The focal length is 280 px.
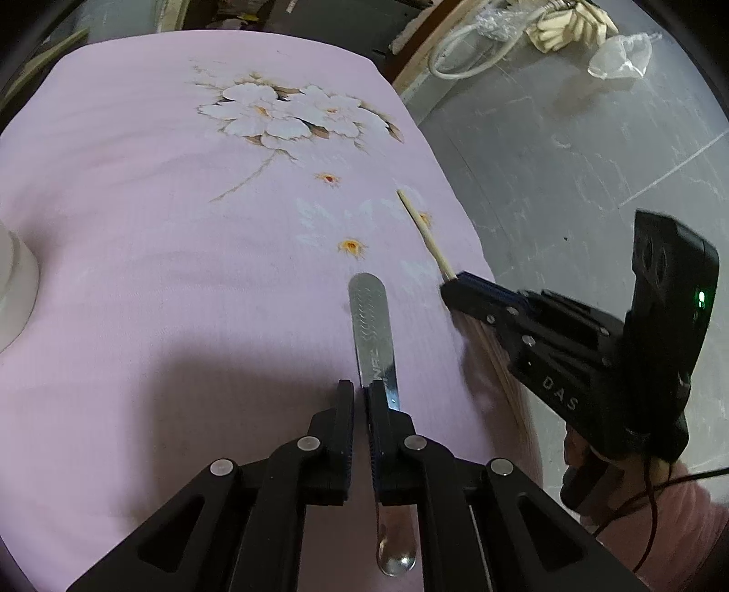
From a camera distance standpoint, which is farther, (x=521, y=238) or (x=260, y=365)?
(x=521, y=238)

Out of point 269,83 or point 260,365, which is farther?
point 269,83

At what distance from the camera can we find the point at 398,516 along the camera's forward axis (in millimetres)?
110

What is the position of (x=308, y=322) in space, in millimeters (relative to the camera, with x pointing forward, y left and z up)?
(128, 24, -2)

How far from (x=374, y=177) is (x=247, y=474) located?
0.193 m

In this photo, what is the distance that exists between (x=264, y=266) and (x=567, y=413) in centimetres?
15.3

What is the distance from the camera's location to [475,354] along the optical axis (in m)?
0.169

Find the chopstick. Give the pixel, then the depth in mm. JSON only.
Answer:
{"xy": [422, 228], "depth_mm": 184}

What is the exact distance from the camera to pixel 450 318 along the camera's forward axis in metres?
0.169

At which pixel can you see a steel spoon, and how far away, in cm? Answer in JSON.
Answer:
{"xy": [372, 328], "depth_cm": 14.1}

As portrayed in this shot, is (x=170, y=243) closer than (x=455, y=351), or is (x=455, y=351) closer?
(x=170, y=243)

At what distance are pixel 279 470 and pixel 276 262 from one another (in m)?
0.095

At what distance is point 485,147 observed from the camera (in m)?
0.605

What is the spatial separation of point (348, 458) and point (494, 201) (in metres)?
0.735

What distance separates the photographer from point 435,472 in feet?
0.217

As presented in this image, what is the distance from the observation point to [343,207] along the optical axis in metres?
0.160

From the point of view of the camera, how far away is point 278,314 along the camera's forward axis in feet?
0.401

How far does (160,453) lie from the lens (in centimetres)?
7.8

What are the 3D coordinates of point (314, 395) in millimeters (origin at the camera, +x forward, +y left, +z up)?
(117, 20, -34)
